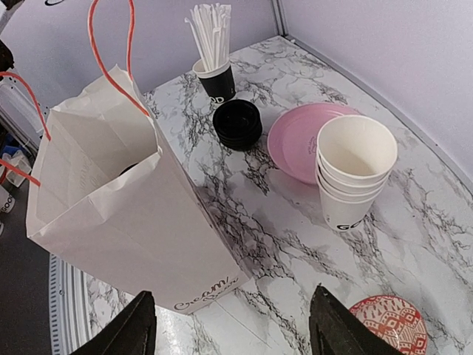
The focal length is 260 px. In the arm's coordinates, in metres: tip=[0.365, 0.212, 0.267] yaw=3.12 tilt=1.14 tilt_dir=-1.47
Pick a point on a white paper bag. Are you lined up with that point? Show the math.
White paper bag: pixel (135, 228)
Going straight down, the gripper lands at: (279, 332)
Gap right in the picture ≈ -0.079 m
Gap up in the picture ≈ 0.059 m
Picture right, in the arm's axes = (cos(yaw), sin(yaw)) = (cos(3.12), sin(3.12)) = (-1.000, 0.022)
Picture up, in the arm's axes = (-sin(yaw), cos(yaw)) = (-0.022, -1.000)
Move = gap right × picture right + gap up × picture up = -0.079 × (-1.000, 0.022) + 0.059 × (-0.022, -1.000) = (0.078, -0.061) m
Goal = tip + move = (0.365, 0.212) + (0.078, -0.061) = (0.443, 0.151) m
Distance to move = √(0.078² + (-0.061)²) = 0.099 m
Lined up (within 0.02 m)? 0.099 ≥ 0.02, so no
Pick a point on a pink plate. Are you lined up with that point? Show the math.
Pink plate: pixel (294, 131)
Going straight down, the gripper lands at: (279, 332)
Gap right in the picture ≈ 0.067 m
Gap up in the picture ≈ 0.351 m
Picture right, in the arm's axes = (cos(yaw), sin(yaw)) = (cos(3.12), sin(3.12)) = (-1.000, 0.022)
Picture up, in the arm's axes = (-sin(yaw), cos(yaw)) = (-0.022, -1.000)
Move = gap right × picture right + gap up × picture up = 0.067 × (-1.000, 0.022) + 0.351 × (-0.022, -1.000) = (-0.075, -0.350) m
Goal = tip + move = (0.365, 0.212) + (-0.075, -0.350) = (0.290, -0.138) m
Distance to move = √((-0.075)² + (-0.350)²) = 0.358 m
Lined up (within 0.02 m)? 0.358 ≥ 0.02, so no
